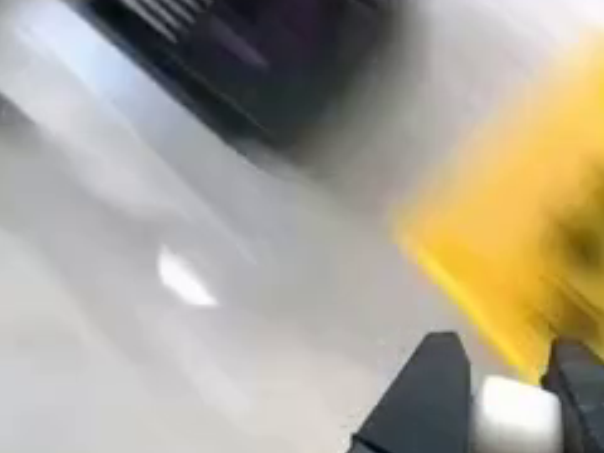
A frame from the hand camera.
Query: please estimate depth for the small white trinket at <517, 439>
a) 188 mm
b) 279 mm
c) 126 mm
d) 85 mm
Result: d) 85 mm
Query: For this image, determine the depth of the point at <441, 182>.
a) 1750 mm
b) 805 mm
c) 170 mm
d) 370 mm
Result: d) 370 mm
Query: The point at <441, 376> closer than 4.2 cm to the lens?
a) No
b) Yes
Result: a) No
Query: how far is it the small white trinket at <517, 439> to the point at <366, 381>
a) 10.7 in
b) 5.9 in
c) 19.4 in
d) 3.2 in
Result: a) 10.7 in
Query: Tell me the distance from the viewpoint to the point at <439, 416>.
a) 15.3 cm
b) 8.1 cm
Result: b) 8.1 cm
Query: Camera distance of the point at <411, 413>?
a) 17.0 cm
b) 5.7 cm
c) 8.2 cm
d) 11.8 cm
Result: c) 8.2 cm
